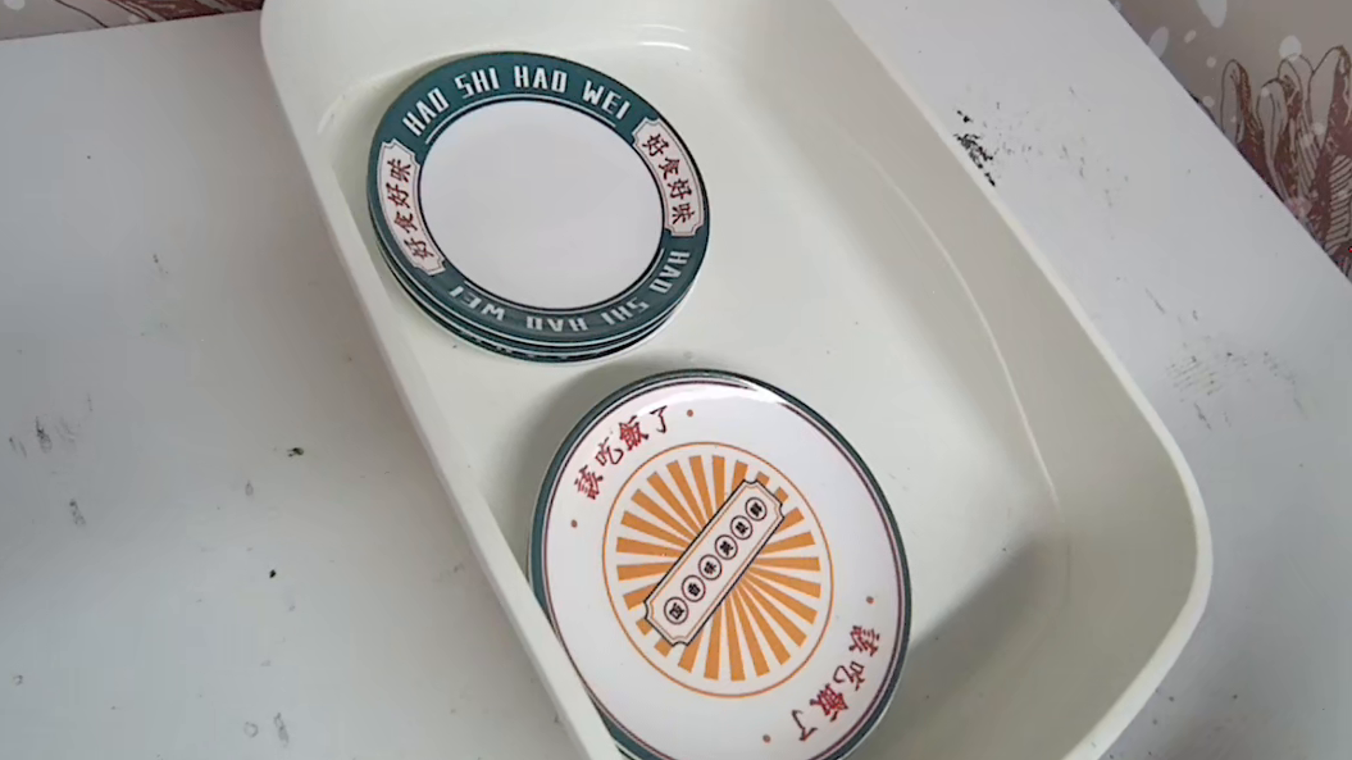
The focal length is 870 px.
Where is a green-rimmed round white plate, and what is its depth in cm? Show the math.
Position in the image: (537, 181)
Edge pixels: (367, 187), (709, 225)
Size in the image = √((709 − 367)² + (225 − 187)²) = 344 px
Real size ≈ 18.0 cm
Distance = focal length × real size / size in the image = 870 × 18.0 / 344 = 45.5 cm
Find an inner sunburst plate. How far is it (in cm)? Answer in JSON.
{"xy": [717, 538], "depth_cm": 41.2}
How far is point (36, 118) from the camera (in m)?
0.43
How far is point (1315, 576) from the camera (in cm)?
53.8
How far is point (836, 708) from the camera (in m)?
0.38
